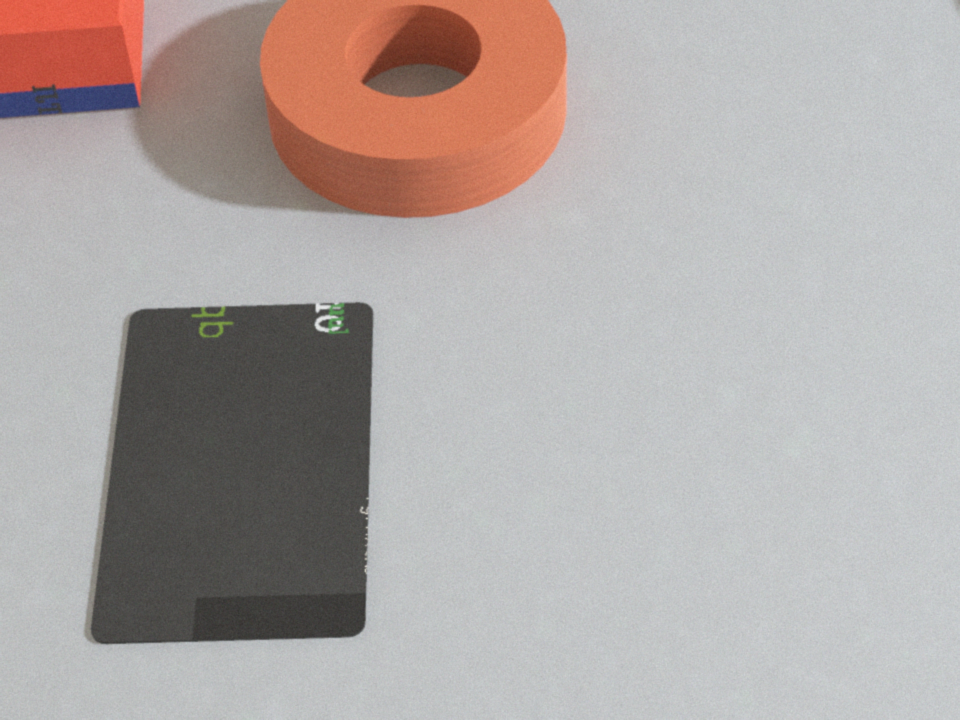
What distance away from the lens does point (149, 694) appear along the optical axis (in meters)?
0.39

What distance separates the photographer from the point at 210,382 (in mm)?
440

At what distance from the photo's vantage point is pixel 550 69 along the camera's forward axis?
0.47 metres

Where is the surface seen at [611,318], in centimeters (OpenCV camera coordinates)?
(2.9, -0.9, 44.9)

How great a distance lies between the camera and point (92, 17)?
1.560 feet

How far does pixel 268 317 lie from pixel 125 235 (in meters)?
0.04

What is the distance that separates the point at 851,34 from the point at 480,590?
185mm

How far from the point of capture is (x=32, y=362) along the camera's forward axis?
44.6 centimetres

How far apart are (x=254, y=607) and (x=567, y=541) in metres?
0.06

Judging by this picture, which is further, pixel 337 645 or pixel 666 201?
pixel 666 201

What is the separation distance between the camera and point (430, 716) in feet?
1.27

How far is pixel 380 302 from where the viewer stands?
1.489 feet

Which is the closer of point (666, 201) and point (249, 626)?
point (249, 626)

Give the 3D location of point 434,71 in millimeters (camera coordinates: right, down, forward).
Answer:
(-11, -71, 501)

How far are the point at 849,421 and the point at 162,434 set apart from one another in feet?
0.47

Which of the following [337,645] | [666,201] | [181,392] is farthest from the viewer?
[666,201]

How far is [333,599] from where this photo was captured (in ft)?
1.32

